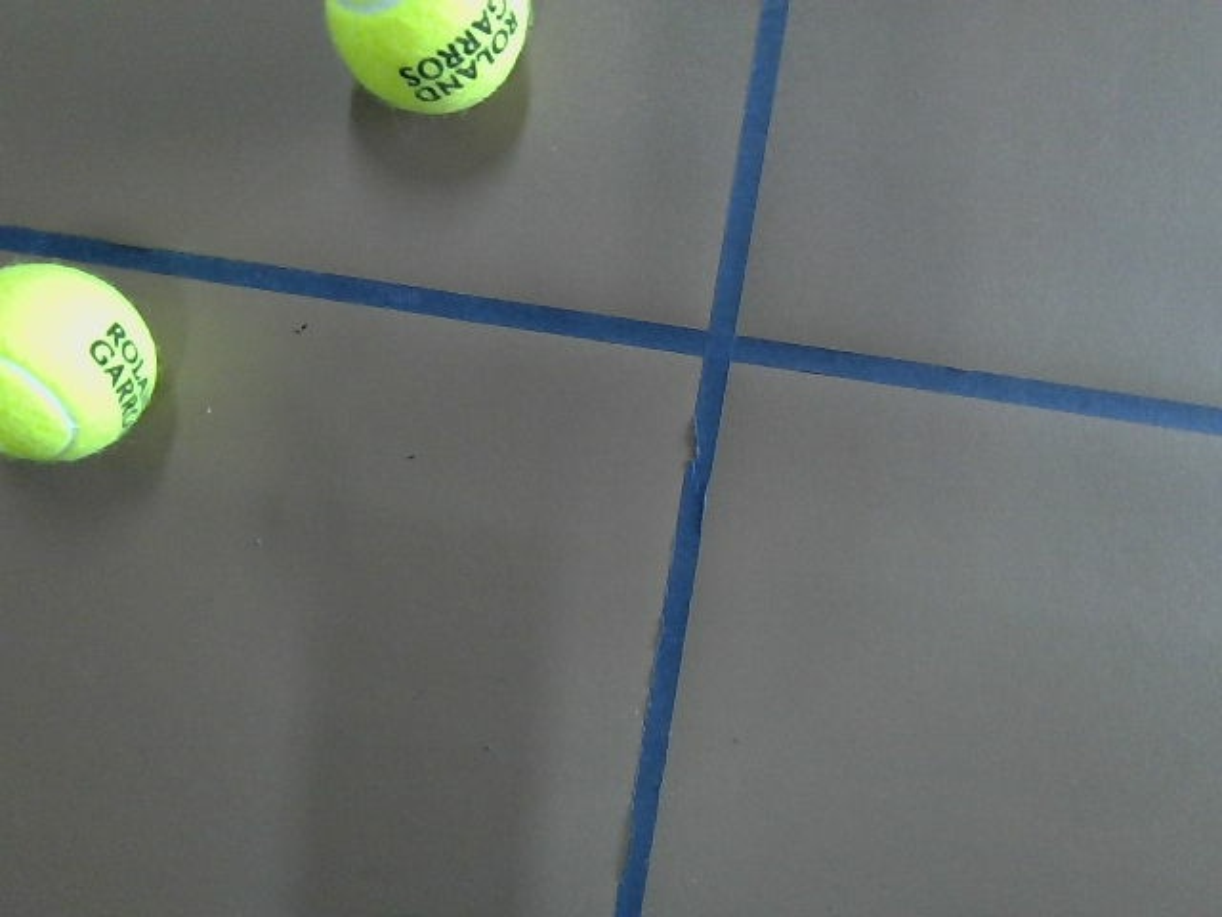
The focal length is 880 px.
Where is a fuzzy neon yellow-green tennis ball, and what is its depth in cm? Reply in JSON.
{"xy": [79, 354], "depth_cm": 28.8}
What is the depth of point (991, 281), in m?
0.33
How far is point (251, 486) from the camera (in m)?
0.34
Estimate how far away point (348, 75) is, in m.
0.34
